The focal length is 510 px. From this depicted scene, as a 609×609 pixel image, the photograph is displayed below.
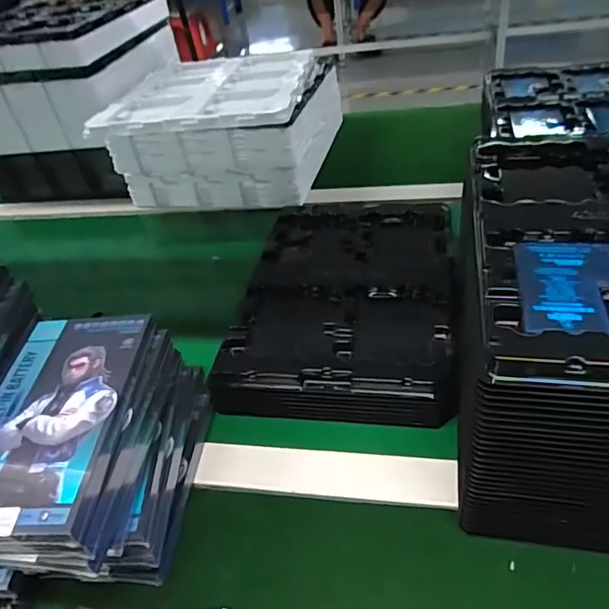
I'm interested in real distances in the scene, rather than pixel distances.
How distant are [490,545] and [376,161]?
839 mm

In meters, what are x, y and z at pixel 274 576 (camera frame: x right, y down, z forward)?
(-0.021, 0.192, 0.361)

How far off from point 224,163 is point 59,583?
1.807ft

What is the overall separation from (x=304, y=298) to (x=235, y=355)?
9.6 cm

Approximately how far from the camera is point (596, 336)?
262mm

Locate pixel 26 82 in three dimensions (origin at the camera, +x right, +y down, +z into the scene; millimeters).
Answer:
(-416, -332, 767)

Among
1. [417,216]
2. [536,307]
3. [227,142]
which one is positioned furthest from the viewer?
[227,142]

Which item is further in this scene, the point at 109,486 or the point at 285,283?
the point at 285,283

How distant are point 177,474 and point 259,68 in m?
0.673

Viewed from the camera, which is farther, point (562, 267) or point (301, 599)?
point (301, 599)

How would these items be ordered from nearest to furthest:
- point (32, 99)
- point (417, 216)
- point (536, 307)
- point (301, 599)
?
point (536, 307)
point (301, 599)
point (417, 216)
point (32, 99)

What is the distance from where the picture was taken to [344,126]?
40.20 inches

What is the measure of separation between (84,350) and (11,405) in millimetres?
57

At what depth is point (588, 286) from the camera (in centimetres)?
30.1

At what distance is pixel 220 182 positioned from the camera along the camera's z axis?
2.506ft

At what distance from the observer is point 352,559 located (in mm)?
357

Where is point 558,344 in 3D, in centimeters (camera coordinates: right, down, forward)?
(12.9, 2.1, 26.1)

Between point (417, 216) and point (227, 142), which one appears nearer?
point (417, 216)

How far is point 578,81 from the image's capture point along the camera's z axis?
0.807 metres

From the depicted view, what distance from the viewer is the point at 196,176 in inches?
30.09

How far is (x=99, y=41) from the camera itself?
76.2 centimetres

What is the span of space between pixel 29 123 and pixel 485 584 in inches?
34.41

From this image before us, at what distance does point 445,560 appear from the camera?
34.8 cm
